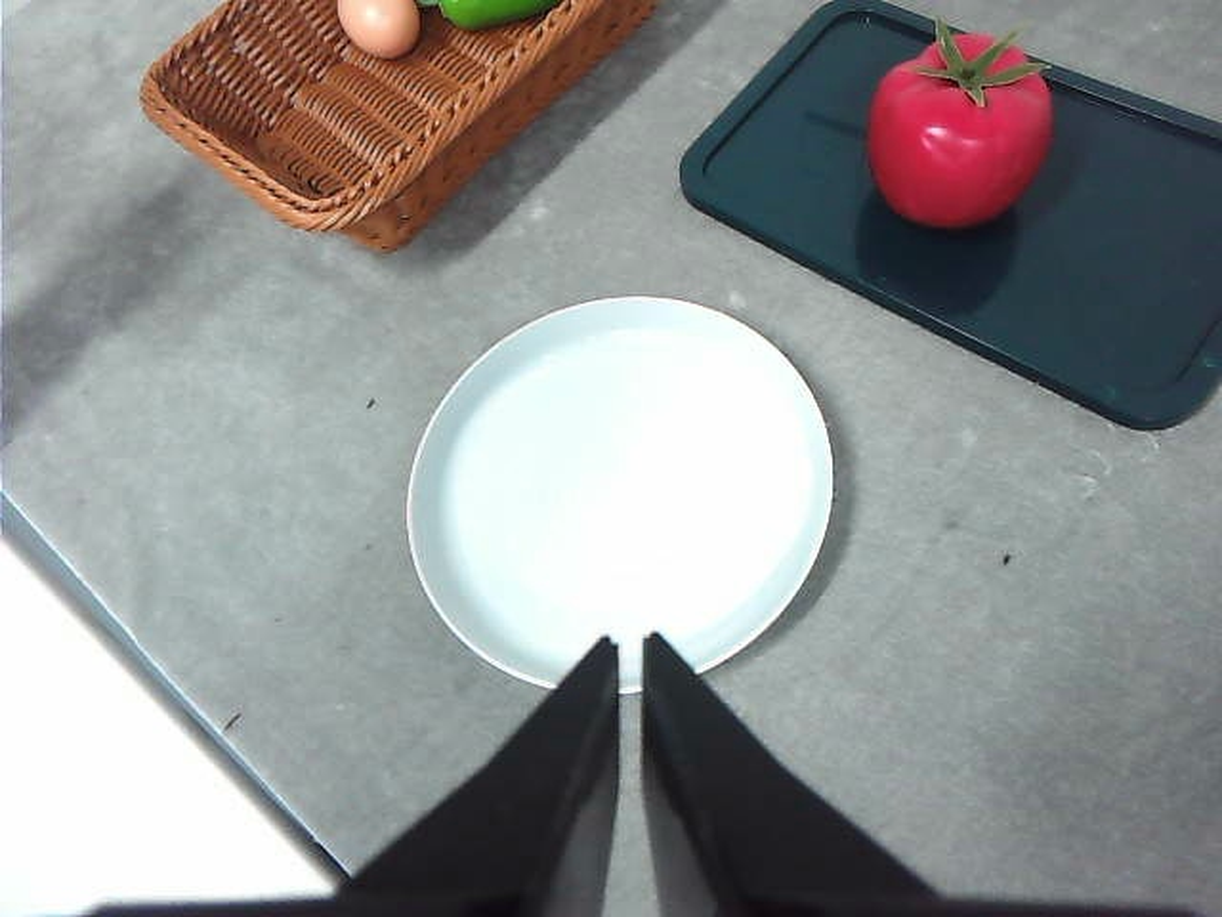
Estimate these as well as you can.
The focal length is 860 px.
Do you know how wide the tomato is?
75 mm
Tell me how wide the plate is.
185 mm
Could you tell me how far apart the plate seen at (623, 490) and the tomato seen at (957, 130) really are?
205 mm
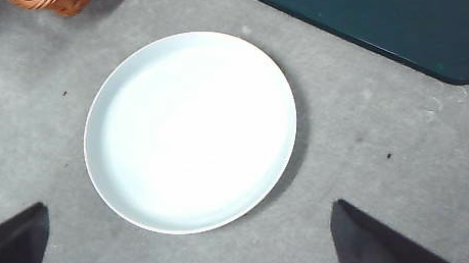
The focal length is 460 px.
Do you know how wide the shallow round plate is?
185 mm
